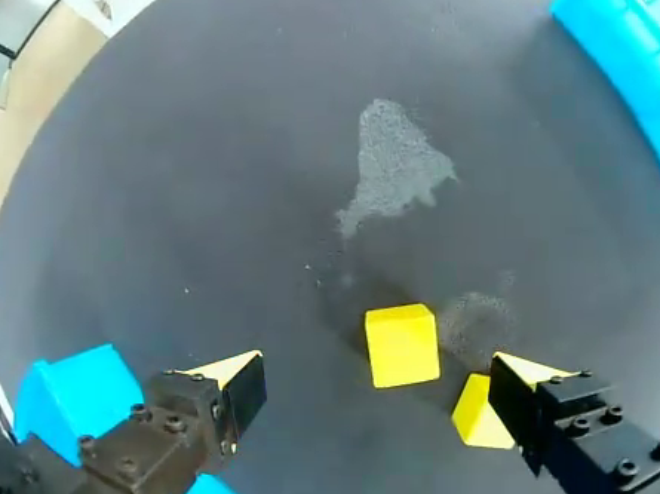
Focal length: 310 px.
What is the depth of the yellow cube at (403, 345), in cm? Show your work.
Physical size ≈ 3.0 cm
Edge pixels: (368, 350), (437, 341)
Size in the image = √((437 − 368)² + (350 − 341)²) = 70 px
Distance from the camera = focal length × physical size ÷ size in the image = 310 × 3.0 ÷ 70 = 13.3 cm
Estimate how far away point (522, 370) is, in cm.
8.7
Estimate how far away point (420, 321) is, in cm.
12.8
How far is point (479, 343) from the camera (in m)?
0.158
